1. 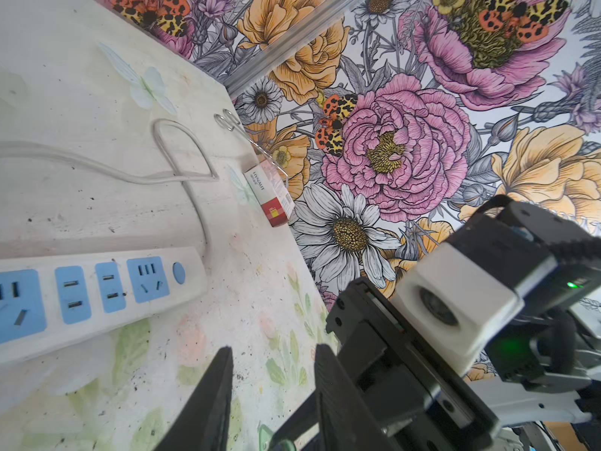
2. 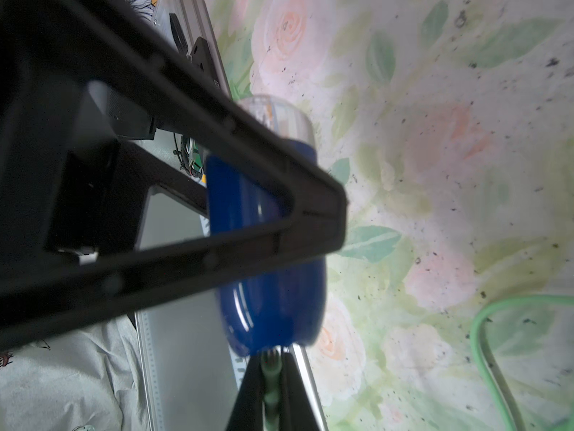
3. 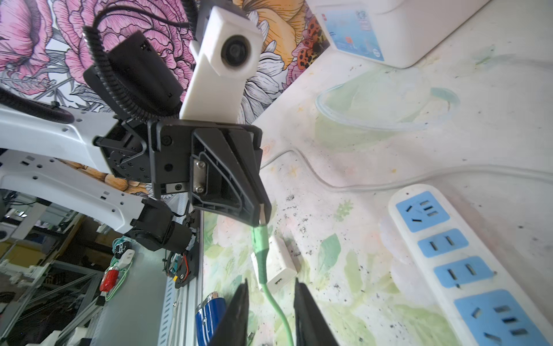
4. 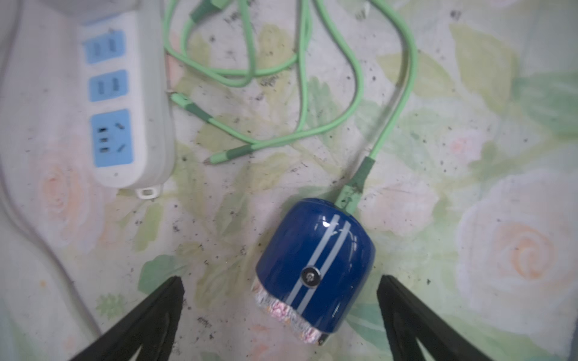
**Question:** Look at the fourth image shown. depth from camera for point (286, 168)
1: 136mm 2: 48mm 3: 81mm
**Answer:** 1

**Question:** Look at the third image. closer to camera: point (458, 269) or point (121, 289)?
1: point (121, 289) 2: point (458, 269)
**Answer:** 2

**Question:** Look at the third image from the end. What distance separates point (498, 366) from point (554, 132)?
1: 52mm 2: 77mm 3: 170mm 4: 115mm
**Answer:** 4

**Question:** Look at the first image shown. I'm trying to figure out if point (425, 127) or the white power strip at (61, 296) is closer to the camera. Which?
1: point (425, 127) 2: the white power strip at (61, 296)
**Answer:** 2

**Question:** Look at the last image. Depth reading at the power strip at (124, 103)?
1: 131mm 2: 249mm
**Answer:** 1

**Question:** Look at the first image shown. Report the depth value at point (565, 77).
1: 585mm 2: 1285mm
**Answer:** 1

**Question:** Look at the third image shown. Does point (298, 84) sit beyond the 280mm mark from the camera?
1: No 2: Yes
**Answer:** 2

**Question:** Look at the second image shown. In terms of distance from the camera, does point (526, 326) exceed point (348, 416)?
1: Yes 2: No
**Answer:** 2

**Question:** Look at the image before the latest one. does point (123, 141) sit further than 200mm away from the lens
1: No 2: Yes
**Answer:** 2

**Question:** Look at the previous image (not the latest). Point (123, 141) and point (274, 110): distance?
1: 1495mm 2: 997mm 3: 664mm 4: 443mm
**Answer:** 4

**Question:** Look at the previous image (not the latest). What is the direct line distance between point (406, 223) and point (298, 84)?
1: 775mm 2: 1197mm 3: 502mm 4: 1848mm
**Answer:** 3

